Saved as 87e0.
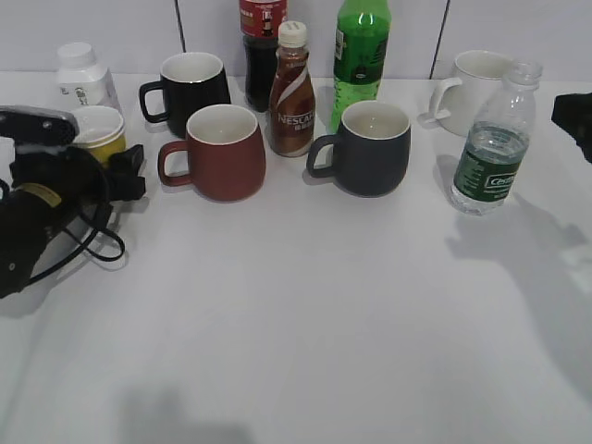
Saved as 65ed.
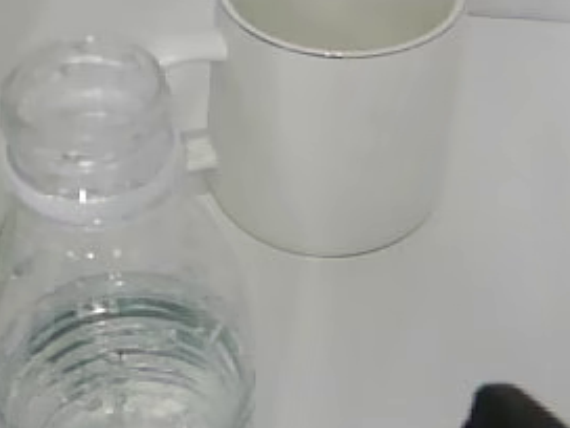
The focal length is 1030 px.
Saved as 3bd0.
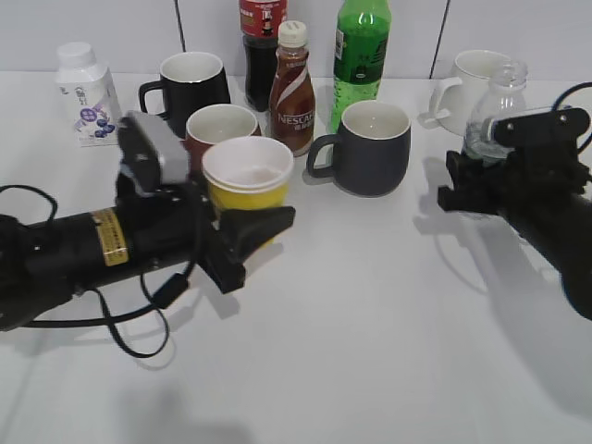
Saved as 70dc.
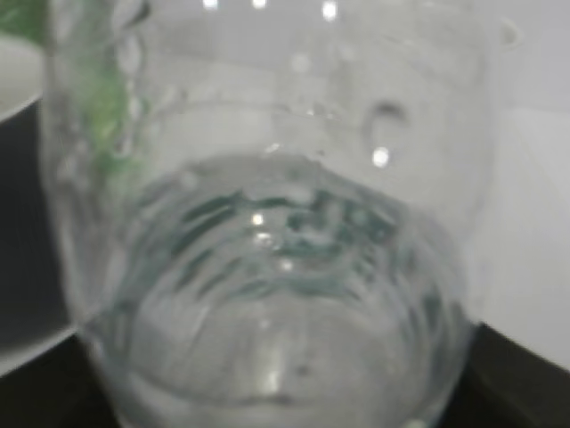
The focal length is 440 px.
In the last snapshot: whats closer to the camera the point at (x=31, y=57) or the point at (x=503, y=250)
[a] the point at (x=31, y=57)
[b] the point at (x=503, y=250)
a
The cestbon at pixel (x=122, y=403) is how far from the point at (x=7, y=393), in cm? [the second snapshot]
2.1 centimetres
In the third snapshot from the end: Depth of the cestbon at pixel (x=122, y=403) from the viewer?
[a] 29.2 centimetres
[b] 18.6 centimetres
b
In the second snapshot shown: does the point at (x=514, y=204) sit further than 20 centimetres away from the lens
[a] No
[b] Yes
b
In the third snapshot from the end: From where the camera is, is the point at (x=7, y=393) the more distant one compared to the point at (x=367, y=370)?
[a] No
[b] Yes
a
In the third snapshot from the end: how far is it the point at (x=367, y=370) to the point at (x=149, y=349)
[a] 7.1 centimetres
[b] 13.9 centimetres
b
